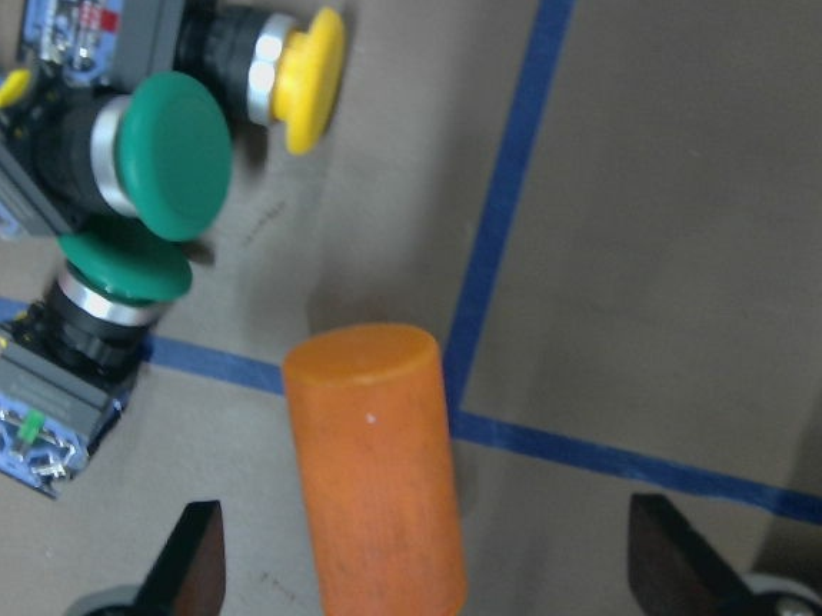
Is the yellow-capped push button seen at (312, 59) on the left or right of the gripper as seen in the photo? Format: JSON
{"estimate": "left"}
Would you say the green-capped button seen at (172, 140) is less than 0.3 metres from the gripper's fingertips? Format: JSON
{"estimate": true}
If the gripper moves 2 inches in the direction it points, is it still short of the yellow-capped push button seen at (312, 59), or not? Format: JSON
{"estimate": false}
